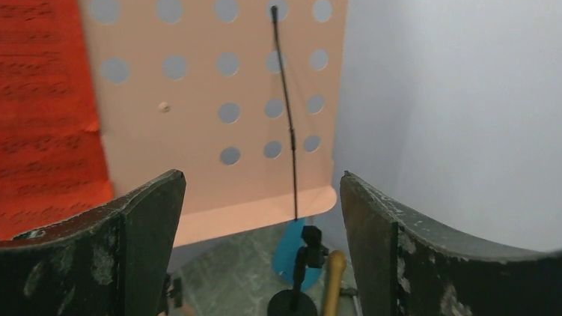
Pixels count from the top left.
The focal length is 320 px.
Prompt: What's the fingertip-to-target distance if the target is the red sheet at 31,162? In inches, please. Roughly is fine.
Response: 8

